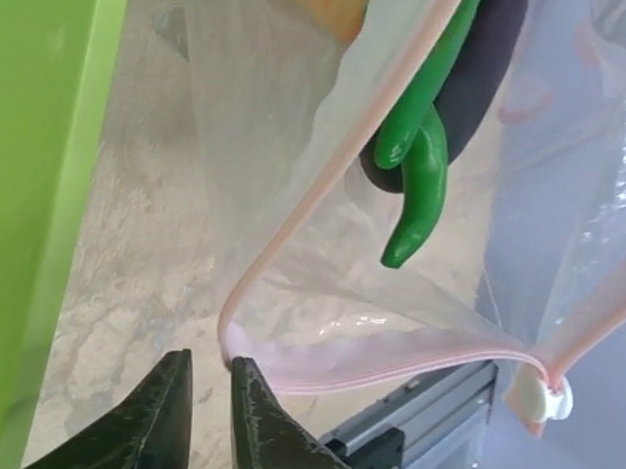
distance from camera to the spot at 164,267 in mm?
270 mm
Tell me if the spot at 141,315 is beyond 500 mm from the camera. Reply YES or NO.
NO
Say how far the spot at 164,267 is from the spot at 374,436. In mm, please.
265 mm
